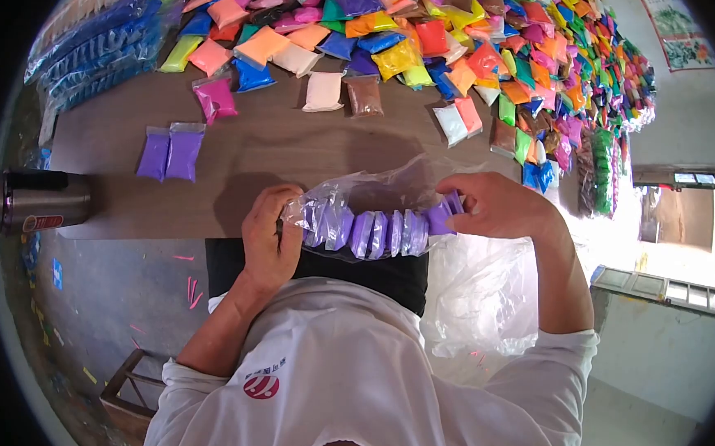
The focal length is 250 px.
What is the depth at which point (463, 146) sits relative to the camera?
15.16 inches

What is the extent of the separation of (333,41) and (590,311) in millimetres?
508

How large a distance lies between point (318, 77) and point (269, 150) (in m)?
0.118

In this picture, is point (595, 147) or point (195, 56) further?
point (595, 147)

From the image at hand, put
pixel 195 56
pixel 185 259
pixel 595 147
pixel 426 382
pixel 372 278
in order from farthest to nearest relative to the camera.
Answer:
pixel 185 259
pixel 595 147
pixel 372 278
pixel 195 56
pixel 426 382

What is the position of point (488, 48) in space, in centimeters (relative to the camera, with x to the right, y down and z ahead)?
(20.9, -29.0, 29.6)

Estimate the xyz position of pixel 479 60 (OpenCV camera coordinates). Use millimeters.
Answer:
(193, -267, 311)

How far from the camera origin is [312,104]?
0.982 ft

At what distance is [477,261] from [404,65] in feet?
1.250

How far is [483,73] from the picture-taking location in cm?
32.8

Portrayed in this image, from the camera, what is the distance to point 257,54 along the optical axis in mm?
256

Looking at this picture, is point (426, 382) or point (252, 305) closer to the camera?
point (426, 382)

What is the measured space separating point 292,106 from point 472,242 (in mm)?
400

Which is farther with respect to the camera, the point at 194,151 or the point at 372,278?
the point at 372,278

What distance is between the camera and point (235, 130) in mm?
290

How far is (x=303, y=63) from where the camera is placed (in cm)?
29.0

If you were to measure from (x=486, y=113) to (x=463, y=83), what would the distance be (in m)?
0.092

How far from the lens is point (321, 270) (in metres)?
0.413

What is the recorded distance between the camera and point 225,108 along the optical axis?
0.263 metres

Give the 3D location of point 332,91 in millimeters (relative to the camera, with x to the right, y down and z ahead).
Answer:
(-34, -174, 299)

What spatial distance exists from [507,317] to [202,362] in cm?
81.0

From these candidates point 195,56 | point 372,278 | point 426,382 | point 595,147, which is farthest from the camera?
point 595,147

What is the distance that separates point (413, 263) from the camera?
1.499 feet
